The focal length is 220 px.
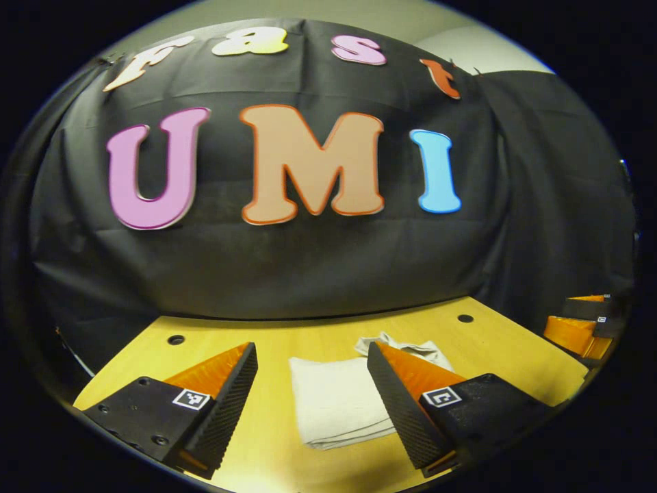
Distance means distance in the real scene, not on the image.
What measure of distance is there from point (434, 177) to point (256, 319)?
69.1 cm

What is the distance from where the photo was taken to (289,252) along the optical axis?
50.1 centimetres

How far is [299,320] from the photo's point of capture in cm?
60.3

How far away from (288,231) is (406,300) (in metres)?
0.425

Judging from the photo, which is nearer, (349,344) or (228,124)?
(228,124)

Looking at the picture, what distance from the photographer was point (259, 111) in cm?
37.4

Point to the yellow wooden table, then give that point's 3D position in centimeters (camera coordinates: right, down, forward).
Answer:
(280,342), at (-11.8, 27.5, 49.4)

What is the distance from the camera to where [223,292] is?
479mm

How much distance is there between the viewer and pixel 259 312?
526mm

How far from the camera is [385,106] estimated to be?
0.473 meters

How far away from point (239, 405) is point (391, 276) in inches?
21.73

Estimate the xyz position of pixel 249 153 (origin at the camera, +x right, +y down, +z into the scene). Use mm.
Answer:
(-162, -224, 401)

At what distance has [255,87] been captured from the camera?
1.152ft

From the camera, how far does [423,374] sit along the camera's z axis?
0.088 m

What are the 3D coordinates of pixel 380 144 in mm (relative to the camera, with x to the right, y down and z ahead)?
(138, -297, 495)

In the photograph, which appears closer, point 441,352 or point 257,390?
point 257,390

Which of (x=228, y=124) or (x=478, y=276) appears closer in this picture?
(x=228, y=124)

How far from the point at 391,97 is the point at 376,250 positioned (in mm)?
508
